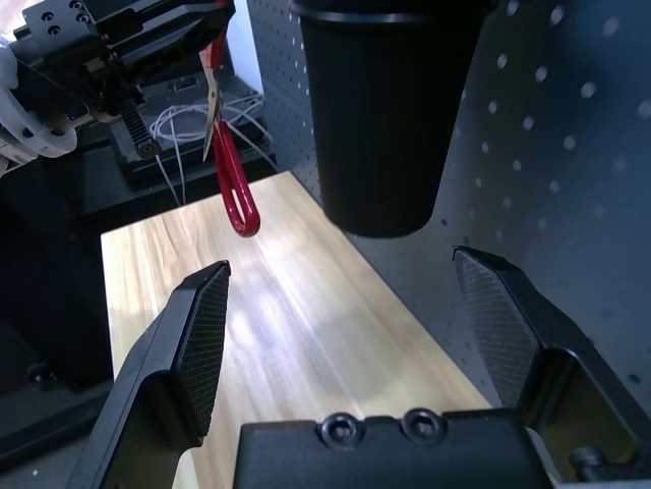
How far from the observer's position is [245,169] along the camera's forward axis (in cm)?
80.9

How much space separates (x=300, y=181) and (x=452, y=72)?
423 mm

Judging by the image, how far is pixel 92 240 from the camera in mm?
729

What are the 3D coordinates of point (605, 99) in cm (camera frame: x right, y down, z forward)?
(11.5, -5.9, 15.9)

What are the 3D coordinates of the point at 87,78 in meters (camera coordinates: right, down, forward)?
(-0.128, -0.092, 0.218)

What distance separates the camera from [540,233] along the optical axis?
0.21 meters

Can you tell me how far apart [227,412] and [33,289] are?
23.69 inches

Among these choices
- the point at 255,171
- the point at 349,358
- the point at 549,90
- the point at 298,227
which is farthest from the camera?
the point at 255,171

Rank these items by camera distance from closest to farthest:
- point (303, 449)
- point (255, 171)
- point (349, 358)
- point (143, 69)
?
point (303, 449), point (143, 69), point (349, 358), point (255, 171)

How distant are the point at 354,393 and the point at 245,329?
126mm

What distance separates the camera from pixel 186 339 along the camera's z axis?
3.48 inches

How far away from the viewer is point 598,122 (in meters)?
0.17

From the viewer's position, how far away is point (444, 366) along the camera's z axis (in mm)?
349

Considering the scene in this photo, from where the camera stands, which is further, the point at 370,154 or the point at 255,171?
the point at 255,171

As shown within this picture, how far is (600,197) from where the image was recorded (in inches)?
6.90

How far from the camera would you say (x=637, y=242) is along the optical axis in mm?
168

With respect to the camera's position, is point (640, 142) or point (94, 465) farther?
point (640, 142)

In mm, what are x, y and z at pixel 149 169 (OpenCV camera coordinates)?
(-327, -146, 762)

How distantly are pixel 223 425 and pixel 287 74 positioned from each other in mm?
374

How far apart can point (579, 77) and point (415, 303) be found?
245mm

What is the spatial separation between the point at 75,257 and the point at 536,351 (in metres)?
0.80

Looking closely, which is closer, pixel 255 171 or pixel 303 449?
pixel 303 449

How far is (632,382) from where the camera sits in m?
0.19
